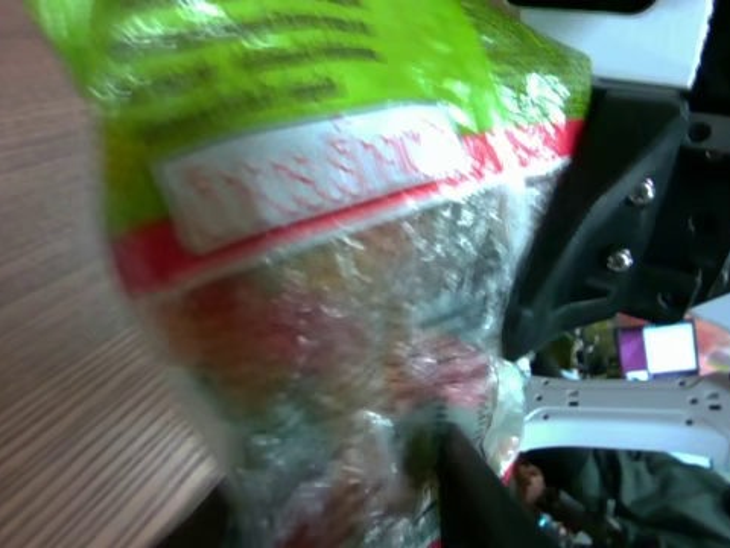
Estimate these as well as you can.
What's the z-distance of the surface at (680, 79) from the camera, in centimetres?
12.3 centimetres
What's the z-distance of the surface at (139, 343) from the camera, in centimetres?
32.7 centimetres
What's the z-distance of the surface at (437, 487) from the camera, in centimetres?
8.3 centimetres
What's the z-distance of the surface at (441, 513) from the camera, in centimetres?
7.9 centimetres
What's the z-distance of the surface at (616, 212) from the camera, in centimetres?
12.8 centimetres
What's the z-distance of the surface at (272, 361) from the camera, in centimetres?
7.2 centimetres
